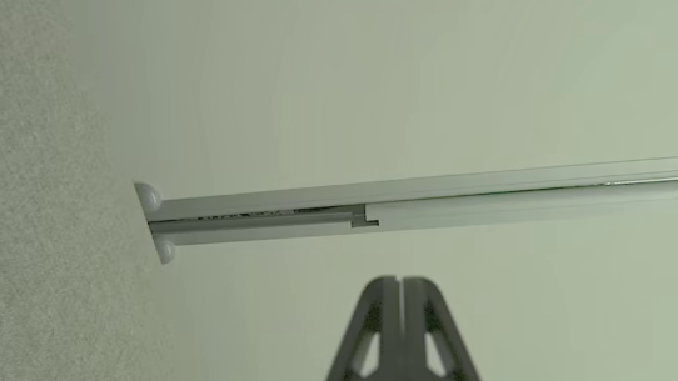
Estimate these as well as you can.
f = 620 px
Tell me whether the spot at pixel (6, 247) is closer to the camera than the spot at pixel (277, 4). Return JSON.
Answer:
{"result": true}
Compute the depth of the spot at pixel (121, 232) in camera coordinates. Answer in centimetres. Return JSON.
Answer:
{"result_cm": 35.7}
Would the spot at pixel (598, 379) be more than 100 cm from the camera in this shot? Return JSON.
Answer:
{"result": false}
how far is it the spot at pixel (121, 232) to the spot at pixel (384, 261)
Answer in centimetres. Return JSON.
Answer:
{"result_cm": 42.6}
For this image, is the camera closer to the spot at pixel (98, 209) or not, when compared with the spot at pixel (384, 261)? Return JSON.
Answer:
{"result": true}
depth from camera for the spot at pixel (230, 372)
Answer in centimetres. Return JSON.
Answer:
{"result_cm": 84.1}
